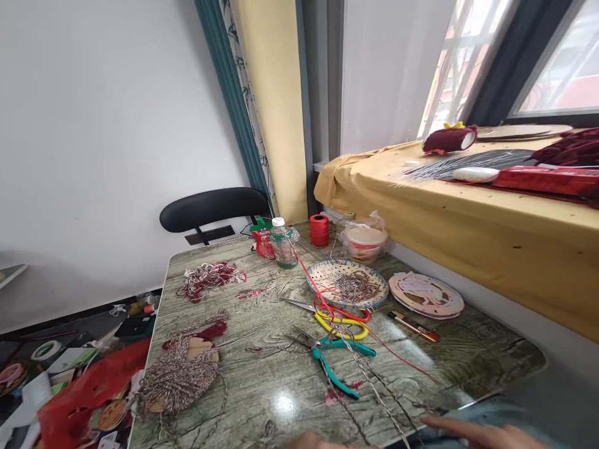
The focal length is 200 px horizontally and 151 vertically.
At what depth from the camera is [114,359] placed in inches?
27.88

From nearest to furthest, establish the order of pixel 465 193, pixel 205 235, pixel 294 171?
pixel 465 193 < pixel 294 171 < pixel 205 235

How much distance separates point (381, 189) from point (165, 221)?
0.801m

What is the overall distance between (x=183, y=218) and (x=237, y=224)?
13.40 inches

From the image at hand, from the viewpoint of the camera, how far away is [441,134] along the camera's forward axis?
22.46 inches

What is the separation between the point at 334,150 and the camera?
2.055 feet

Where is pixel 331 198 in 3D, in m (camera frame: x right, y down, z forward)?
(0.101, -0.114, 0.683)

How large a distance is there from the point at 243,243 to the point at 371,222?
45.6cm

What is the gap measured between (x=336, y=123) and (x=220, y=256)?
0.661 meters

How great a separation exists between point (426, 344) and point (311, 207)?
614 mm

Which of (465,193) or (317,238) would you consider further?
(317,238)

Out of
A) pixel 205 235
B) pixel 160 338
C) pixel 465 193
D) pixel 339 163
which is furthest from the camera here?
pixel 205 235

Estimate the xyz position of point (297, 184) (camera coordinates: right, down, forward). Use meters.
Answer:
(-0.011, -0.190, 0.710)

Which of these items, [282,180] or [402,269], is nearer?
[402,269]

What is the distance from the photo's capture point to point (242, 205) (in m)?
0.877

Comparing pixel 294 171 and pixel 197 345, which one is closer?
pixel 197 345

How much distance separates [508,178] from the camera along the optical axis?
36.4cm

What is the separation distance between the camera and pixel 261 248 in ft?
2.063

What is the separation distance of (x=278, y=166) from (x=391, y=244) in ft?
1.547

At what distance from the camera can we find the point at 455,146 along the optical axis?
56.9 cm

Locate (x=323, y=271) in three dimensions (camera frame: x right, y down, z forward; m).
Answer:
(0.065, 0.180, 0.581)

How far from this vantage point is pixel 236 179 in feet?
3.096

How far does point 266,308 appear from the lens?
0.482 meters
